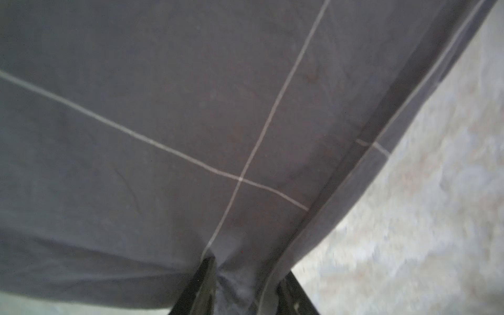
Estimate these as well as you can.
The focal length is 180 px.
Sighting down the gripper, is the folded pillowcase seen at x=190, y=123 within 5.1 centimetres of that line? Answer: No.
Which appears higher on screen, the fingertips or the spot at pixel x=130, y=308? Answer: The fingertips.
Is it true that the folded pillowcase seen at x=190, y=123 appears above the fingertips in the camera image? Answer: Yes.
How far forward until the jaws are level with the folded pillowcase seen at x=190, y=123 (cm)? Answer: 1.2 centimetres.
